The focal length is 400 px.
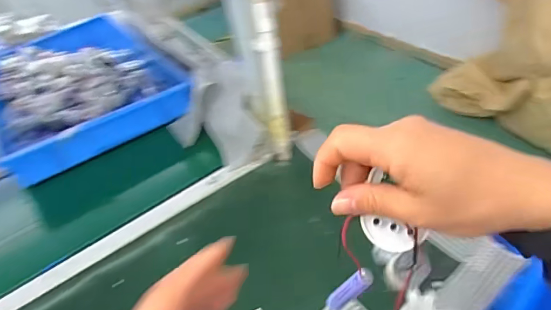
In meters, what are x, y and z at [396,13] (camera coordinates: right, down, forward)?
(0.803, -0.940, 2.554)

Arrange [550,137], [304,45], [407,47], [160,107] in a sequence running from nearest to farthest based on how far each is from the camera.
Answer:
[160,107]
[550,137]
[407,47]
[304,45]

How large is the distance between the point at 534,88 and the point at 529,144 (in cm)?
25.5

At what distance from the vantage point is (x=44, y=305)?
0.580 m

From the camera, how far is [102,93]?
3.096ft

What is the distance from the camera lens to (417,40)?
8.643 feet

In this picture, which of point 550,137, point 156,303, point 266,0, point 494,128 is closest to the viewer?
point 156,303

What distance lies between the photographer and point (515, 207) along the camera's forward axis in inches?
8.15

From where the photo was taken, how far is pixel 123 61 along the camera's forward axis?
106.5 centimetres

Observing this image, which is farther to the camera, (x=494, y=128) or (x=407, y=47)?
(x=407, y=47)

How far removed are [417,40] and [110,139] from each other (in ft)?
7.723

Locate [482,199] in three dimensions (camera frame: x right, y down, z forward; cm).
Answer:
(11.1, 2.4, 21.0)

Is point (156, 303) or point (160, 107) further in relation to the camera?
point (160, 107)

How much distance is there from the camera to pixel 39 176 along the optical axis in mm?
767

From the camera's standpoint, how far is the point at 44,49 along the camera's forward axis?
108.6 centimetres

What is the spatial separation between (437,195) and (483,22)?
2582 mm

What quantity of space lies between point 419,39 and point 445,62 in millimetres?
561

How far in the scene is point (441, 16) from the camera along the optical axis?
244.4cm

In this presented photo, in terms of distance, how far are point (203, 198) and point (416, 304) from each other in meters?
0.396

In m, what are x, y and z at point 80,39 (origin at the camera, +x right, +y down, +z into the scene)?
(-0.528, -0.317, 1.115)

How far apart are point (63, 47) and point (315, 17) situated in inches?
62.99

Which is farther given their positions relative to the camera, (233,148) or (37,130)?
(37,130)

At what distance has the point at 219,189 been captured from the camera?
2.273ft
